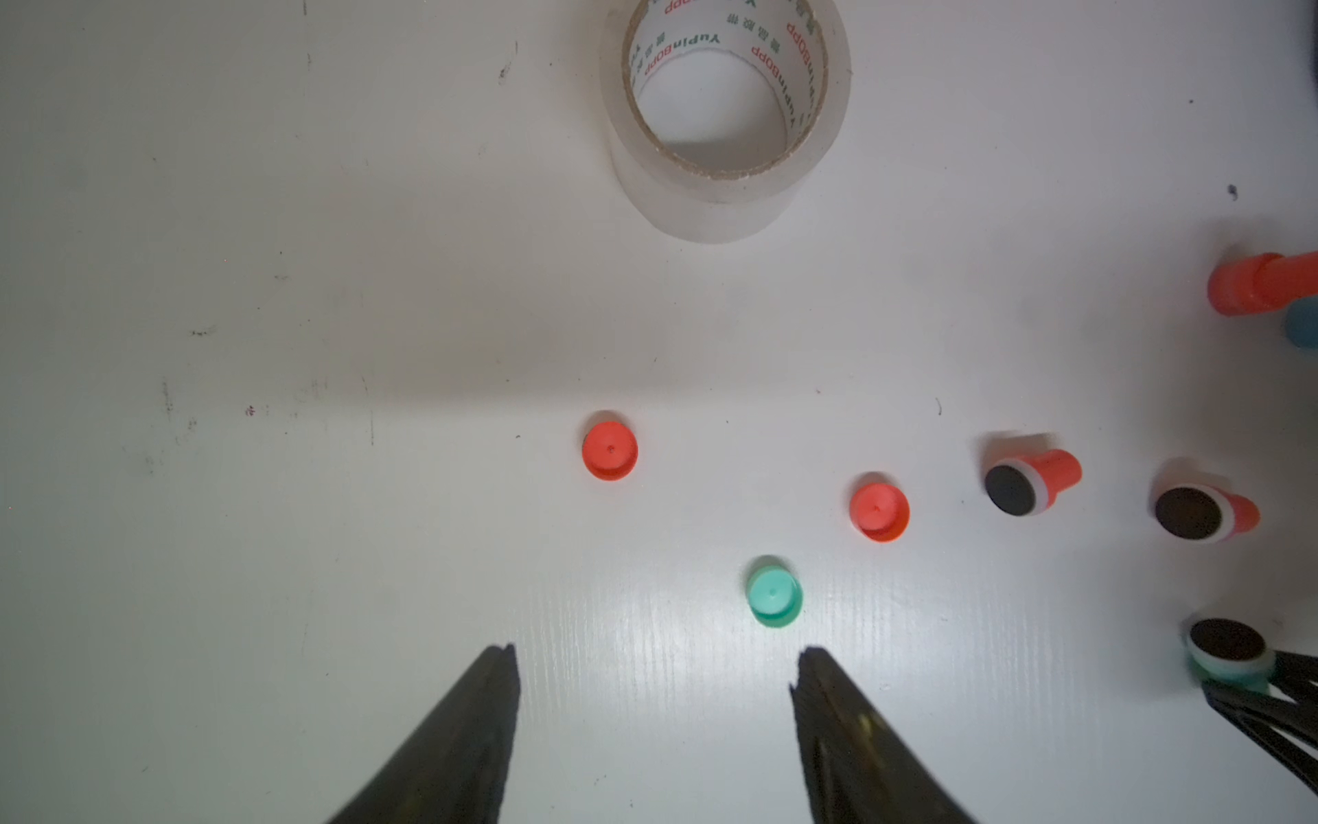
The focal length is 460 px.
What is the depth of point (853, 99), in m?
0.223
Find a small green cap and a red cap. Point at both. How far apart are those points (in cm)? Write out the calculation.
Small green cap: pixel (776, 599), depth ≈ 22.4 cm
Red cap: pixel (611, 450), depth ≈ 22.1 cm
Difference across the image ≈ 10.5 cm
Depth difference = 22.4 − 22.1 = 0.3 cm
Total distance = √(difference across the image² + depth difference²) = √(10.5² + 0.3²) = 10.5 cm
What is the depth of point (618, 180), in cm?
22.1
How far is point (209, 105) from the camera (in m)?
0.216
